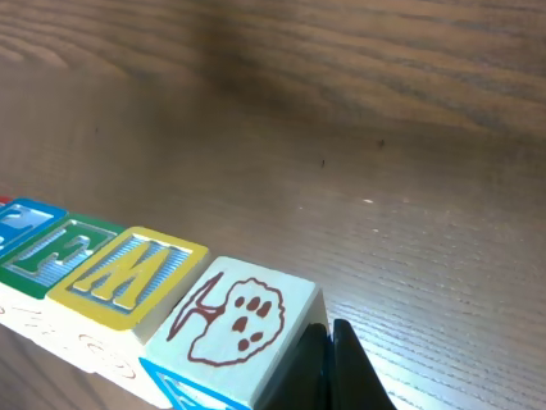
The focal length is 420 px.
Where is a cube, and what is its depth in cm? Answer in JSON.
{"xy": [122, 290], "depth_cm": 10.2}
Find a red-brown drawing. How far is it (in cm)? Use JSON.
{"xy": [245, 322], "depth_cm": 9.1}
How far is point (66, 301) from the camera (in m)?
0.10
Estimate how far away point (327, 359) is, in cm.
7.5
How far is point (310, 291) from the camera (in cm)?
9.5
